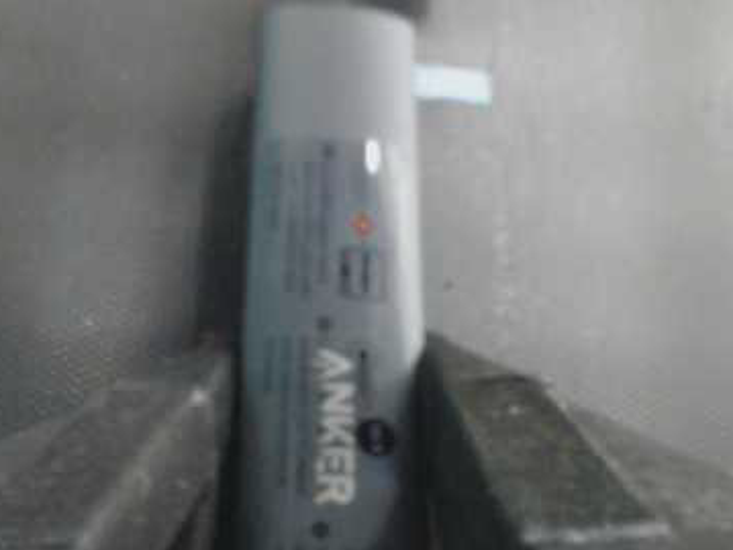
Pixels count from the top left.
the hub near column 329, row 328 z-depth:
147mm
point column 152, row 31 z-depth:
158mm
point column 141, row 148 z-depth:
153mm
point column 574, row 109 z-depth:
171mm
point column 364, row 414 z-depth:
144mm
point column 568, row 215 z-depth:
166mm
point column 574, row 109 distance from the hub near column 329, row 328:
48mm
